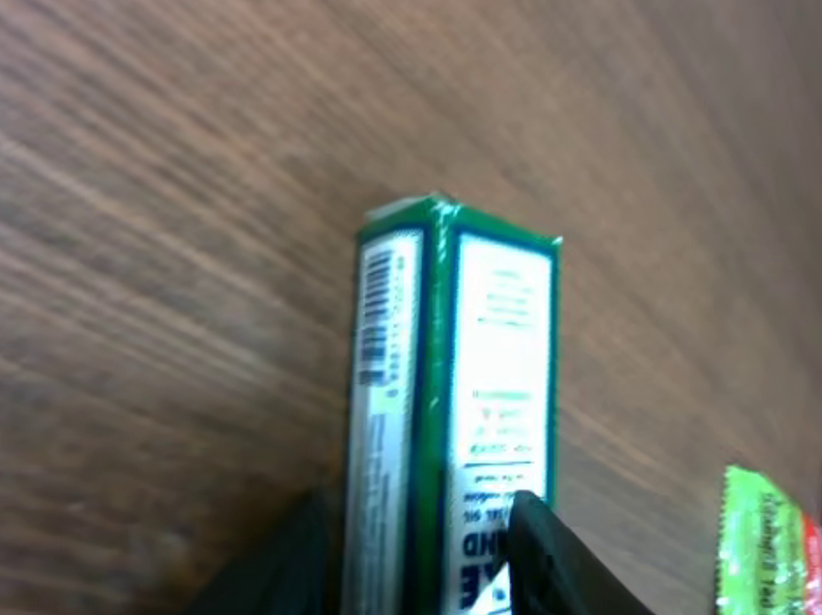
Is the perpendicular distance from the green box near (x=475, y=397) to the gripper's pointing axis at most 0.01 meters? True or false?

False.

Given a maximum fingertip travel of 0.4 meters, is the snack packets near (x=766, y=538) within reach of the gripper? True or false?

True.

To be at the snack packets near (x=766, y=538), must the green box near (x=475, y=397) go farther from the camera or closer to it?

Farther.

